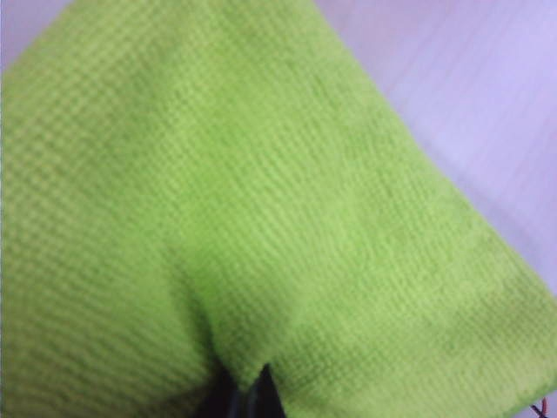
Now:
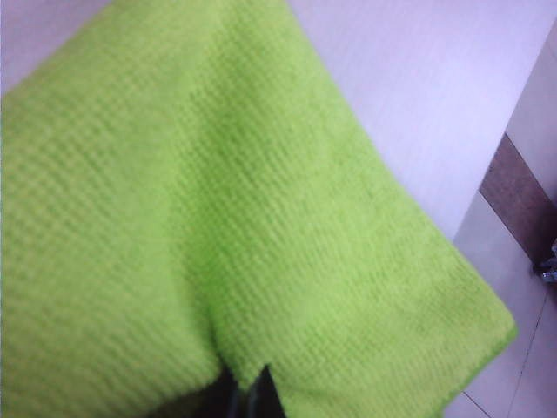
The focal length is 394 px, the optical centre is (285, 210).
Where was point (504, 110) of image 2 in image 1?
out of view
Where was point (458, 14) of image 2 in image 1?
out of view
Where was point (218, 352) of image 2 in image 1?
moved
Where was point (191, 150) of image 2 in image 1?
moved
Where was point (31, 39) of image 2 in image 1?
out of view
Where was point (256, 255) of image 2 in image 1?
moved
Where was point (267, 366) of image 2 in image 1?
moved
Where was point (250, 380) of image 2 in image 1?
moved
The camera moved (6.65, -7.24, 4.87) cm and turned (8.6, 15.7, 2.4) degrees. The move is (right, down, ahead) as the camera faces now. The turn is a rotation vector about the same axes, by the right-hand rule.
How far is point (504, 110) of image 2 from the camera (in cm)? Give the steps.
Same point in image 1: out of view, so can't triangulate
Depth by eye ≈ 18.2 cm
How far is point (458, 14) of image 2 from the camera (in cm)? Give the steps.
Same point in image 1: out of view, so can't triangulate
Depth by eye ≈ 16.8 cm
